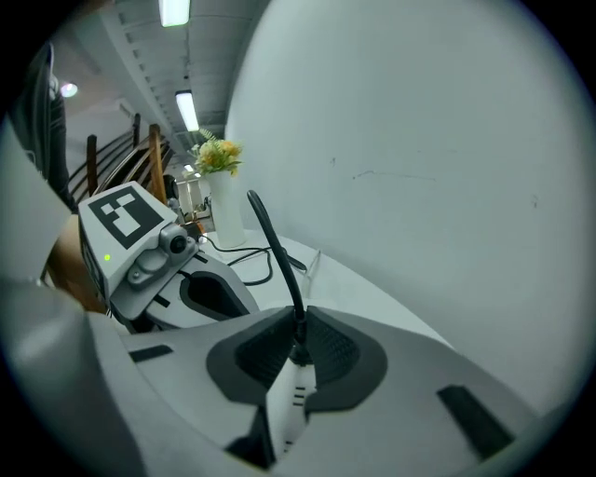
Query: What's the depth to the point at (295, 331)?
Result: 4.0 in
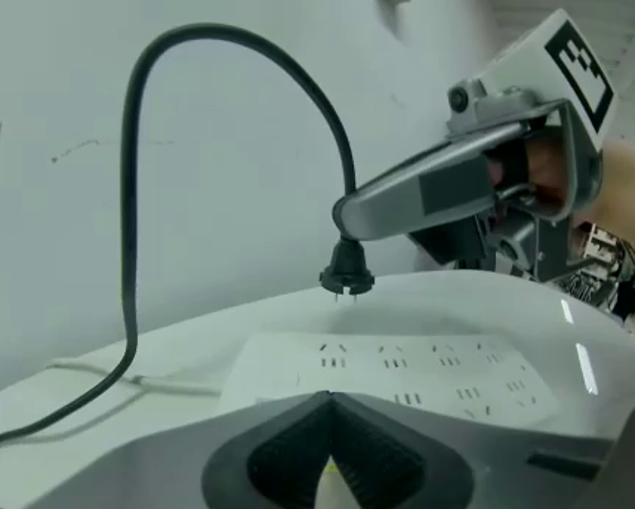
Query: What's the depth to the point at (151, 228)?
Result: 7.9 in
